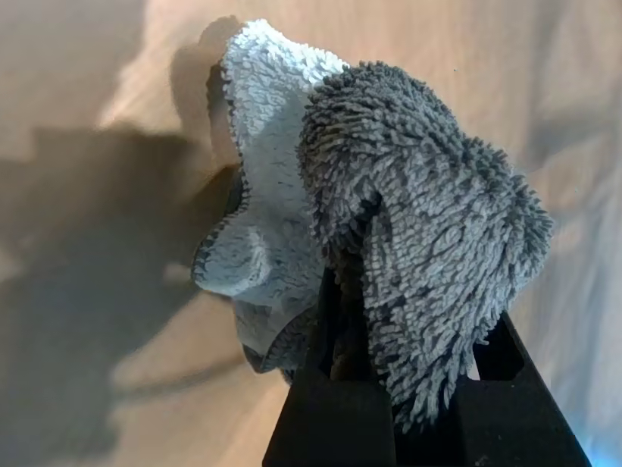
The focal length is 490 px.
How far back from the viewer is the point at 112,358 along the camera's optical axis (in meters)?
0.219

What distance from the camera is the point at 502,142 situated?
278 mm

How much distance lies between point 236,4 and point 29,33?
0.069 meters

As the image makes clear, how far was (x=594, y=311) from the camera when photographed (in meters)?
0.403

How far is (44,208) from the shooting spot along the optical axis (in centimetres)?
18.3

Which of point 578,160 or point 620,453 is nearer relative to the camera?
point 578,160

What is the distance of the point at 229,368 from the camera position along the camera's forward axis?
0.246 meters

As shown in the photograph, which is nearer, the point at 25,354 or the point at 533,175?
the point at 25,354

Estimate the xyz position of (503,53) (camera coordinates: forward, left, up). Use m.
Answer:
(0.257, -0.103, 0.096)

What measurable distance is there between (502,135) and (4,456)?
11.24 inches

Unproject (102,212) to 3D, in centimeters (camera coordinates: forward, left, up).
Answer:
(19.3, 7.7, 0.8)

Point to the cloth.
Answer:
(387, 224)

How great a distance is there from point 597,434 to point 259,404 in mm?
423

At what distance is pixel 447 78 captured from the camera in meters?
0.244

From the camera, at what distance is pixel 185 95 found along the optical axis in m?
0.193

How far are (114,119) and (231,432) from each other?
16.3 cm

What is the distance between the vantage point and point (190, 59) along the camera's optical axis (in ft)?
0.619
